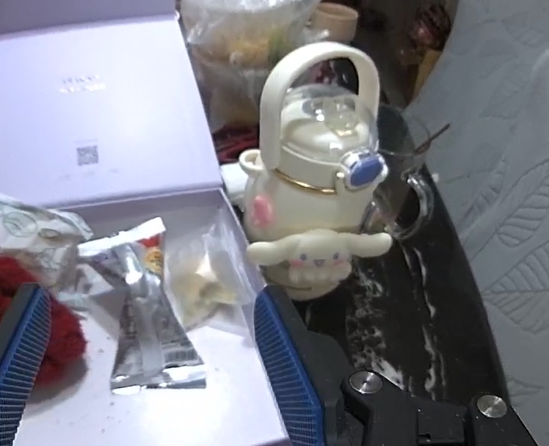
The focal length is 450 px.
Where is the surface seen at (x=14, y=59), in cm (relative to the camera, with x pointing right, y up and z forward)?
(-25.6, 16.5, 37.7)

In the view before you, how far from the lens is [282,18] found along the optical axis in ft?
1.51

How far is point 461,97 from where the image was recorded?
2.667ft

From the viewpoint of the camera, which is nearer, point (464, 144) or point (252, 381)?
point (252, 381)

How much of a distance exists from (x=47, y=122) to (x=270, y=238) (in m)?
0.23

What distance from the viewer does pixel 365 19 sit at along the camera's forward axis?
3327 millimetres

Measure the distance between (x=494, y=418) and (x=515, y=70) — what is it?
792 mm

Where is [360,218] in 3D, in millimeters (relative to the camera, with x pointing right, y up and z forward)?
(62, 2, 318)

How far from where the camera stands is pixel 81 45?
404 mm

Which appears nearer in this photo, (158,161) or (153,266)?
(153,266)

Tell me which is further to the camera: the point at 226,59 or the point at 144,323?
the point at 226,59

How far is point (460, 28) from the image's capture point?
845 millimetres

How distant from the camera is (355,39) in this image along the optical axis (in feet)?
9.99

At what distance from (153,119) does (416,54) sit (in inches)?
86.67

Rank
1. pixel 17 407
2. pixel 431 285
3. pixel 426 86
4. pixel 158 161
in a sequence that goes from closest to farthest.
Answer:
pixel 17 407
pixel 158 161
pixel 431 285
pixel 426 86

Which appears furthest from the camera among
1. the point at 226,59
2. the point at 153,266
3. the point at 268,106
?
the point at 226,59

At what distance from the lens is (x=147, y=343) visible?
28.8 centimetres

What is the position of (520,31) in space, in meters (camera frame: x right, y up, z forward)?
(0.483, 0.324, 0.700)

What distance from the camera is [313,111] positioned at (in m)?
0.29

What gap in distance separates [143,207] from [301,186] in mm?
144

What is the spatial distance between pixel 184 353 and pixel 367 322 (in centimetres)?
15.6

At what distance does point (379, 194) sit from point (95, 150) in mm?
236

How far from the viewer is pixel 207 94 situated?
1.702 ft
